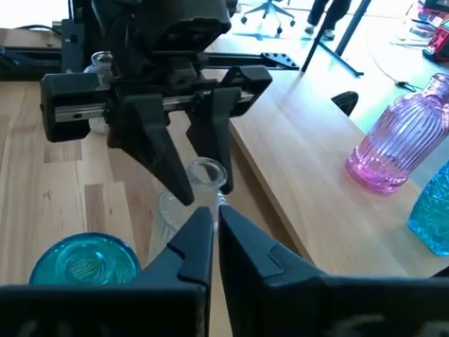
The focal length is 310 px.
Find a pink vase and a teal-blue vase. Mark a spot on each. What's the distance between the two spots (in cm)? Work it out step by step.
Pink vase: pixel (416, 123), depth ≈ 30.1 cm
Teal-blue vase: pixel (445, 220), depth ≈ 28.2 cm
Gap in the image plane ≈ 9.3 cm
Depth gap = 30.1 − 28.2 = 1.9 cm
Straight-line distance = √(gap in the image plane² + depth gap²) = √(9.3² + 1.9²) = 9.5 cm
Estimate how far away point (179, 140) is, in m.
0.432
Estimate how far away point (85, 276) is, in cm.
18.5
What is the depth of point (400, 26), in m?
3.922
